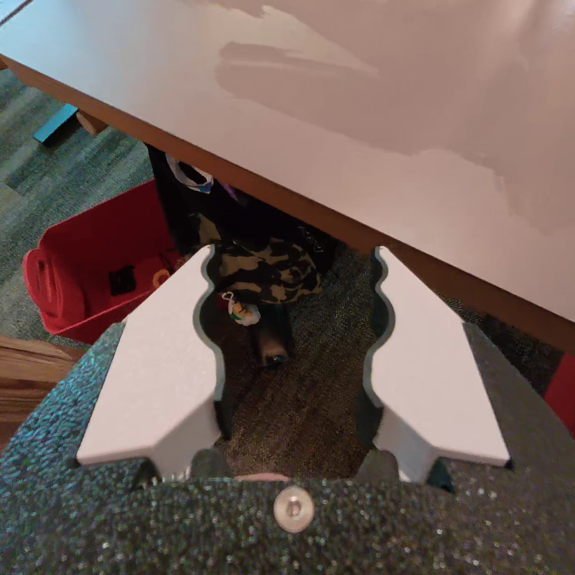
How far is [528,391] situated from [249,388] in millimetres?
864

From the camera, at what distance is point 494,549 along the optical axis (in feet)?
0.150

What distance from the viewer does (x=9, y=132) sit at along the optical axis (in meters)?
1.482

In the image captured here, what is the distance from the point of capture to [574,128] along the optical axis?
0.181 m

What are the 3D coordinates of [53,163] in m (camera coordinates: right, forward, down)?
(-0.940, 1.356, -0.504)

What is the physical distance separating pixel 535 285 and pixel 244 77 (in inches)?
9.24

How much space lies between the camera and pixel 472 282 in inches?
6.58

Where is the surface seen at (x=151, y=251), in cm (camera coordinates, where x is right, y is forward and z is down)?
(-42.4, 104.7, -11.5)

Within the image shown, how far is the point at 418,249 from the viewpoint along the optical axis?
17.2cm

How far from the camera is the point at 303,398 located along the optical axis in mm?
852

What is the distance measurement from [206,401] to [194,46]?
0.301 meters

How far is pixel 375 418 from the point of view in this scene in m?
0.071

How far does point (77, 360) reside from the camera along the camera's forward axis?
73.1 centimetres

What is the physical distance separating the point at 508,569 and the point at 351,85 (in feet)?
0.829

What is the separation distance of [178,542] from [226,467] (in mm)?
14

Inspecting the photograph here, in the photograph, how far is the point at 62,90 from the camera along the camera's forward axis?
11.55 inches

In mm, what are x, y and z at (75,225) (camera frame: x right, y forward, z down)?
(-554, 881, -165)

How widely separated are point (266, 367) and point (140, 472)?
0.860m
